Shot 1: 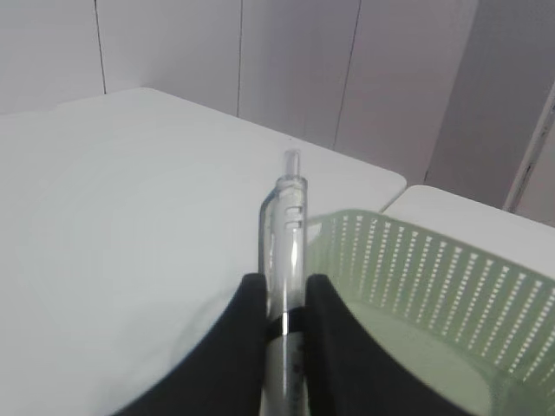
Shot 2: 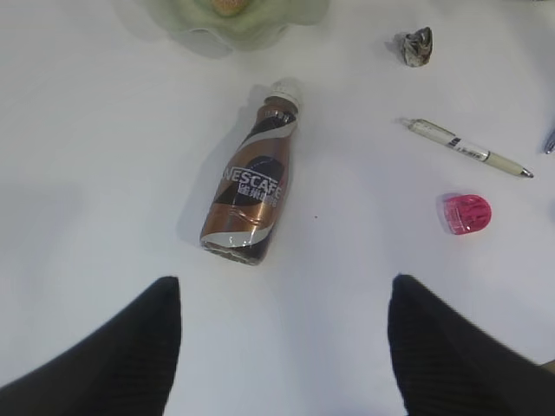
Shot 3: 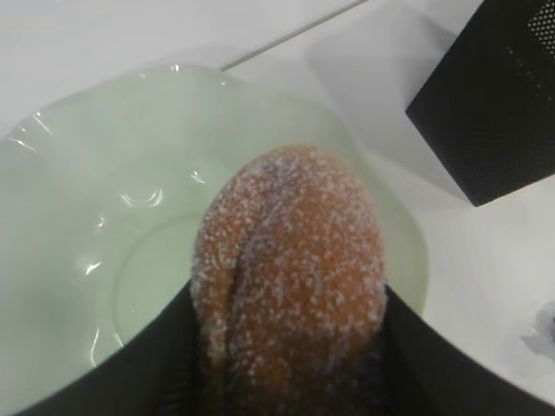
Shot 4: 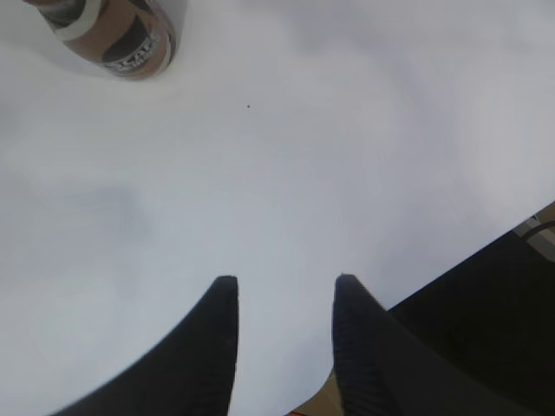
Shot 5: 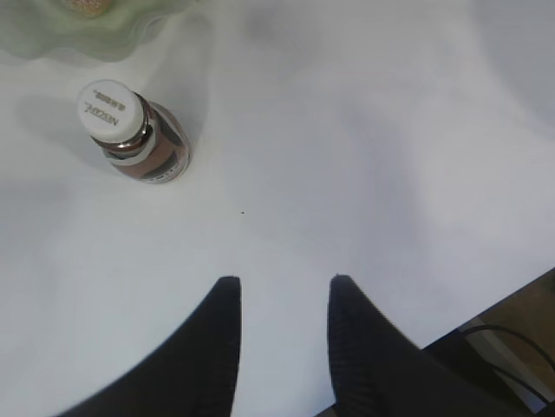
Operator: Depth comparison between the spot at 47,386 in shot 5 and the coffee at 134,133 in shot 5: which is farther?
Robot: the spot at 47,386 in shot 5
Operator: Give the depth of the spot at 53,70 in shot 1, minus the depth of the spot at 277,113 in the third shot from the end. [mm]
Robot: 560 millimetres
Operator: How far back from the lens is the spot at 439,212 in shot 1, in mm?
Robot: approximately 554 millimetres
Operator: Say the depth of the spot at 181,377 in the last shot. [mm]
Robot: approximately 72 millimetres
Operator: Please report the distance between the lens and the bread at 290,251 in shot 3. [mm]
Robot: approximately 92 millimetres
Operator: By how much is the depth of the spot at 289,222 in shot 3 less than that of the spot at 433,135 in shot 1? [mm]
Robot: 1487 millimetres
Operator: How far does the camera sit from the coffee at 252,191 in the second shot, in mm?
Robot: approximately 347 millimetres
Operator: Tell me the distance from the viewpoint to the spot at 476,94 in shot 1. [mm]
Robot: approximately 1387 millimetres
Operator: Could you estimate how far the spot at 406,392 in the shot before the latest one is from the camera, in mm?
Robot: approximately 67 millimetres
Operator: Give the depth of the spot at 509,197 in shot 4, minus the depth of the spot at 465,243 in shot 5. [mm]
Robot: -86 millimetres
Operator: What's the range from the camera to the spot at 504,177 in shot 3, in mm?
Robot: approximately 212 millimetres
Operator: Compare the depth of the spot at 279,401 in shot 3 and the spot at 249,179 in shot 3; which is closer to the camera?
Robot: the spot at 279,401 in shot 3
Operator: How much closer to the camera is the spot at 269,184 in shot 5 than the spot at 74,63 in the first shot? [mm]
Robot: 400 millimetres
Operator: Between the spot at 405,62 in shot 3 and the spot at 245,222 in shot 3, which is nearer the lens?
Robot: the spot at 245,222 in shot 3
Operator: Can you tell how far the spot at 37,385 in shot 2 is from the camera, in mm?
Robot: approximately 69 millimetres
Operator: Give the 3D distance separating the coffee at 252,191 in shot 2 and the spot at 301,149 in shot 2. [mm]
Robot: approximately 97 millimetres
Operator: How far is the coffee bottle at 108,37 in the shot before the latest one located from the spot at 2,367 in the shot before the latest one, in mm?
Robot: approximately 276 millimetres
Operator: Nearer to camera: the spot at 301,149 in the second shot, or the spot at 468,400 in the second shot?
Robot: the spot at 468,400 in the second shot
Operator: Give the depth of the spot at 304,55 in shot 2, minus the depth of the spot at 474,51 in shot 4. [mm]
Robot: 118 millimetres
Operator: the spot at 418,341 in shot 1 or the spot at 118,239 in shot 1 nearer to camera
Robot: the spot at 418,341 in shot 1
